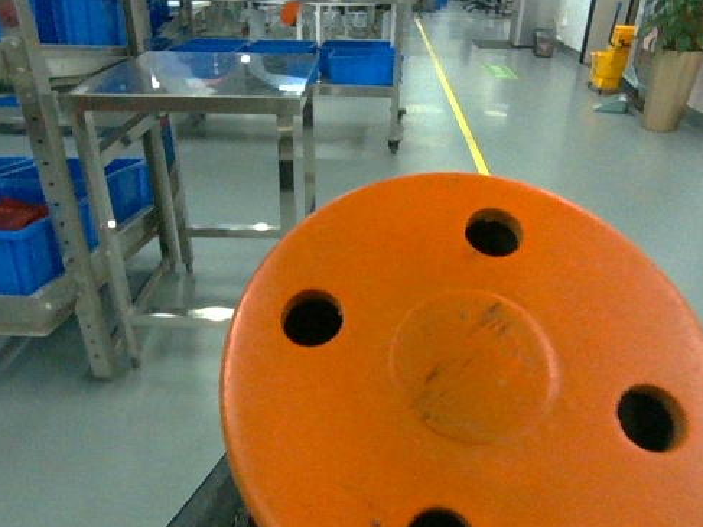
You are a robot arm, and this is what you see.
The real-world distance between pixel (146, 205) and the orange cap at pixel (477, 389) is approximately 222.4 cm.
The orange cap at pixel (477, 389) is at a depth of 7.7 cm.
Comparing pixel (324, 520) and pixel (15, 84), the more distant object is pixel (15, 84).
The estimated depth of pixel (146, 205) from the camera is 214.9 cm.
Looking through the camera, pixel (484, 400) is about 7.6 cm away.
